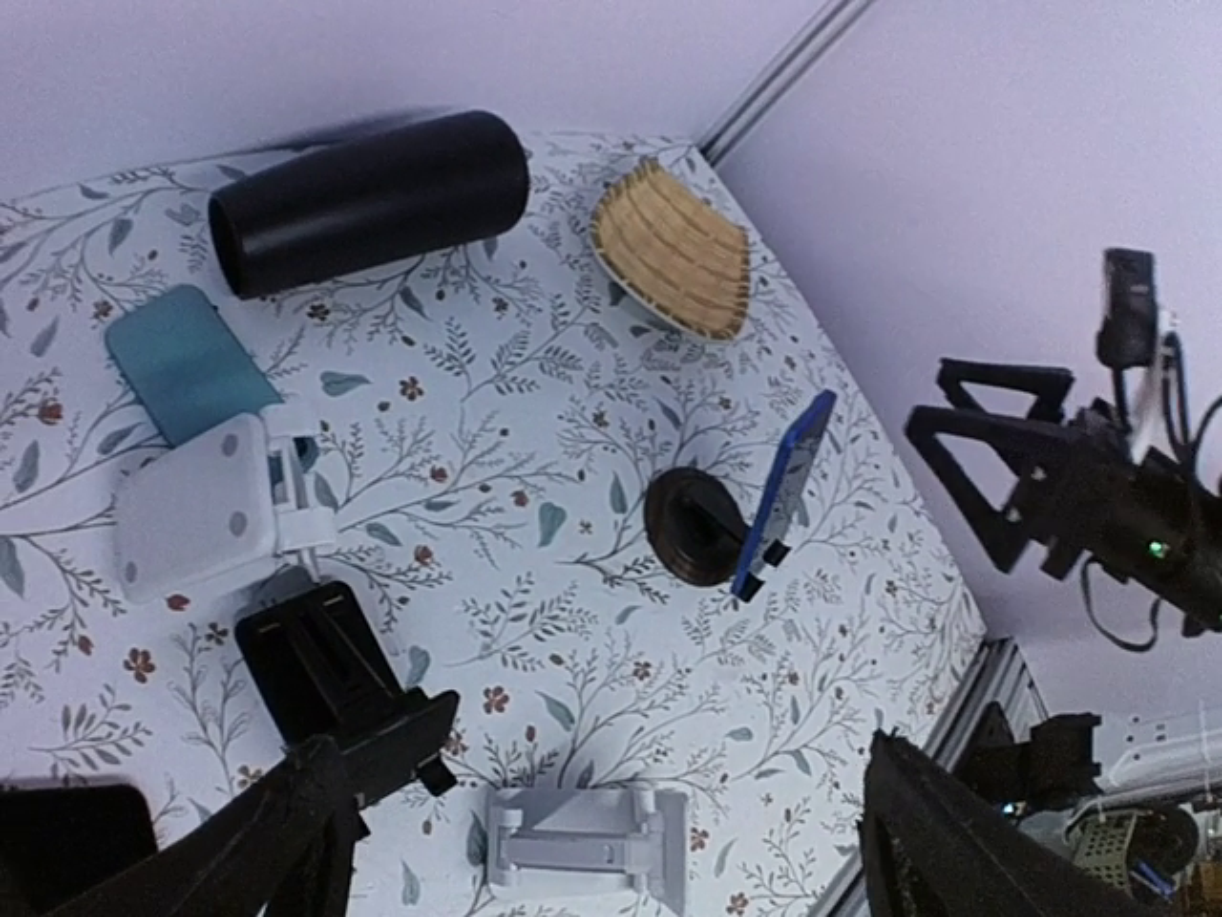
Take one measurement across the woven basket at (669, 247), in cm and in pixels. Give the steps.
Physical span ≈ 16.6 cm
Opposite edges: (603, 196), (746, 308)
Apparent span = √((746 − 603)² + (308 − 196)²) = 182 px
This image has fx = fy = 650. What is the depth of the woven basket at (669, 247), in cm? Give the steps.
Distance = focal length × physical span ÷ apparent span = 650 × 16.6 ÷ 182 = 59.3 cm
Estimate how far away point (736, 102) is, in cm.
71.3
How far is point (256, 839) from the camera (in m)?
0.06
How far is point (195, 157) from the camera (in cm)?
38.0
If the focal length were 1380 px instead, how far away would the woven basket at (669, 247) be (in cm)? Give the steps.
Distance = focal length × physical span ÷ apparent span = 1380 × 16.6 ÷ 182 = 125.9 cm
